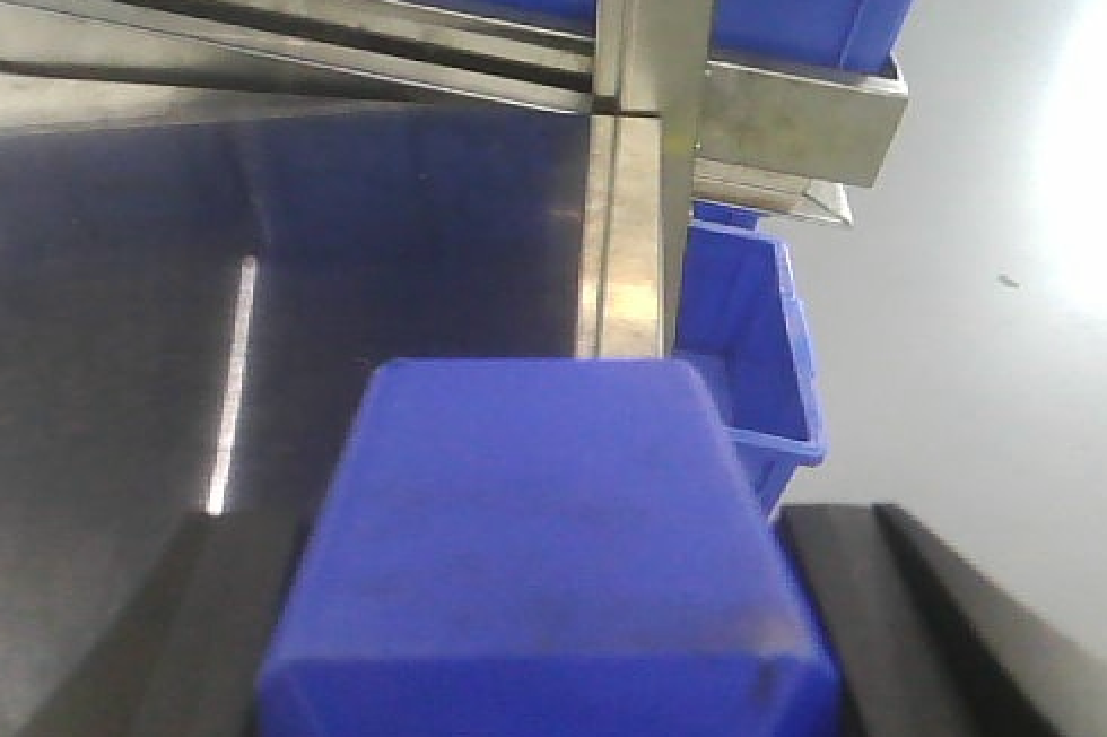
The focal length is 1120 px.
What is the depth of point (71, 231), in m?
0.541
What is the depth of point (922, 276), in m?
1.796
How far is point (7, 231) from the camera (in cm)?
53.7
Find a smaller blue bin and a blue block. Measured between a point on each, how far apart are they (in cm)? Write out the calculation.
Smaller blue bin: at (739, 310), depth: about 120.2 cm
Blue block: at (550, 649), depth: about 7.5 cm
Difference in the image plane: about 21.5 cm
Depth difference = 120.2 - 7.5 = 112.7 cm
Distance = sqrt(difference in the image plane^2 + depth difference^2) = sqrt(21.5^2 + 112.7^2) = 114.7 cm
